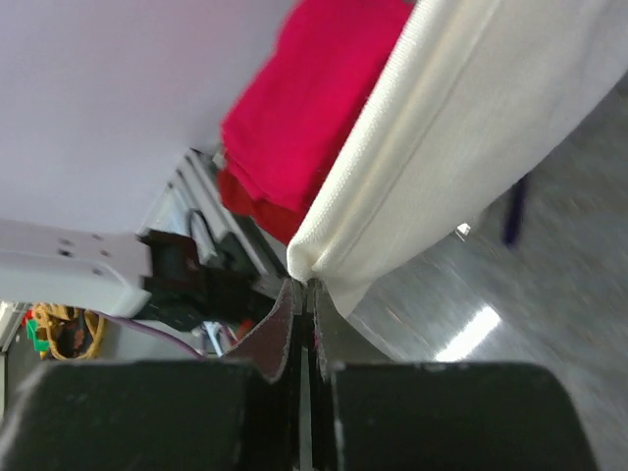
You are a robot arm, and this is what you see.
### Tell me the distance from the viewpoint to the spot at pixel (66, 159). Tell me briefly.
Roughly 0.564 m from the viewpoint.

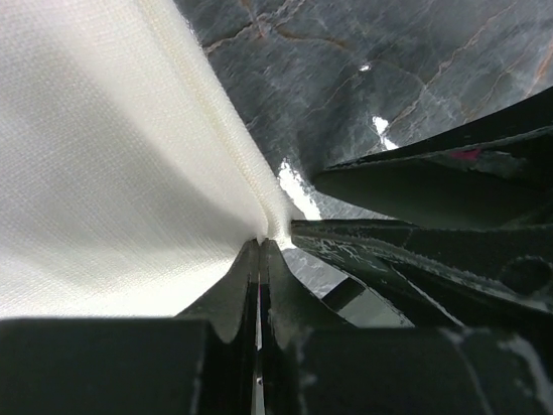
### Tell me the distance from the viewpoint to the spot at pixel (224, 91). Tell me briefly.
Roughly 0.117 m from the viewpoint.

